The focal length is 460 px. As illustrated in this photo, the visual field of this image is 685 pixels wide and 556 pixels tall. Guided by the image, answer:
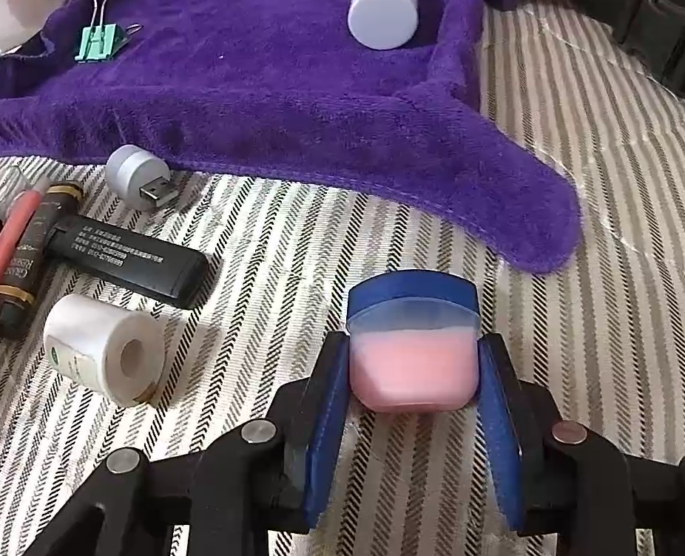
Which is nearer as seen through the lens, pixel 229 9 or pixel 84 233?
pixel 84 233

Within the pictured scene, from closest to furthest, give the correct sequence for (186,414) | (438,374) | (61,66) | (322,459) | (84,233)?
(322,459) → (438,374) → (186,414) → (84,233) → (61,66)

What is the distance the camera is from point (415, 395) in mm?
105

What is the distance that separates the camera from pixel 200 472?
0.072 metres

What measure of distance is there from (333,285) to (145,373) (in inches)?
2.65

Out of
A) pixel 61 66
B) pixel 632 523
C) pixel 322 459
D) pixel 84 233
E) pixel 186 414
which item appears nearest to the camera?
pixel 632 523

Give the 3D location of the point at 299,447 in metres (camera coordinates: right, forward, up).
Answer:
(-0.008, 0.078, -0.031)

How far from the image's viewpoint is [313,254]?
155mm

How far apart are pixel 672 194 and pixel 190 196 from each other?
0.658ft

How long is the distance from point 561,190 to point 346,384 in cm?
8.8

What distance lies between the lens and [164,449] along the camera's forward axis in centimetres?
12.4

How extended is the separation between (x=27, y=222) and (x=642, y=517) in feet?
0.799

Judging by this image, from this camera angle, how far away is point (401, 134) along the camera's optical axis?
140 millimetres

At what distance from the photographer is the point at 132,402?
0.413ft

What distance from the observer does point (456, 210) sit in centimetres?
14.8

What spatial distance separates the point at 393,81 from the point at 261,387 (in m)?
0.150

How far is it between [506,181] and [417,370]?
6.6 cm

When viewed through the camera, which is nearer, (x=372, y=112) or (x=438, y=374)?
(x=438, y=374)

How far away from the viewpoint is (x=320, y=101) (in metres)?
0.145

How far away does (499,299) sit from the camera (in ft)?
0.446

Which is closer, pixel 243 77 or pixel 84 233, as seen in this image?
pixel 84 233

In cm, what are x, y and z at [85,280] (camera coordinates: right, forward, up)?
(-10.5, 16.4, -0.4)

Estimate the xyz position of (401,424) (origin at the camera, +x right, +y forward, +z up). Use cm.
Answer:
(1.5, 12.0, -4.0)
